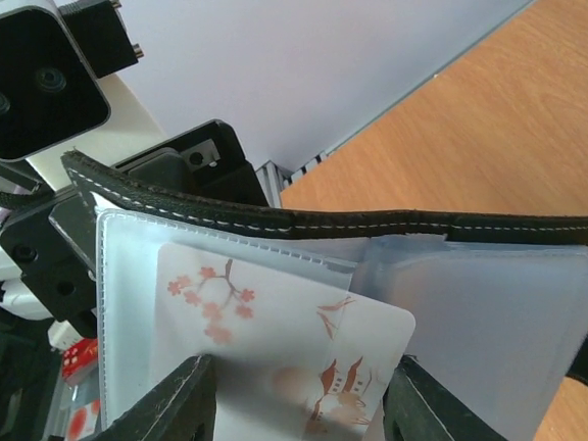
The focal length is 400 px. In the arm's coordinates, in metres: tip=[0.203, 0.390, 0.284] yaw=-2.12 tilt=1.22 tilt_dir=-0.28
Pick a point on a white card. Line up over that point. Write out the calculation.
White card: pixel (309, 351)
Where the gripper would land: (298, 376)
Gap right in the picture: about 0.008 m
Gap up in the picture: about 0.002 m
Picture right, in the arm's axes = (cos(yaw), sin(yaw)) = (cos(-2.12), sin(-2.12)) = (-0.522, -0.853)
Picture up, in the arm's axes = (-sin(yaw), cos(yaw)) = (0.853, -0.522)
Move = gap right * picture right + gap up * picture up = 0.008 * (-0.522, -0.853) + 0.002 * (0.853, -0.522) = (-0.002, -0.008) m
New position = tip + move = (0.203, 0.390) + (-0.002, -0.008) = (0.201, 0.382) m
Distance to move = sqrt((-0.002)^2 + (-0.008)^2) = 0.008 m
Lined up before the move (within 0.02 m)? 0.008 < 0.02, so yes
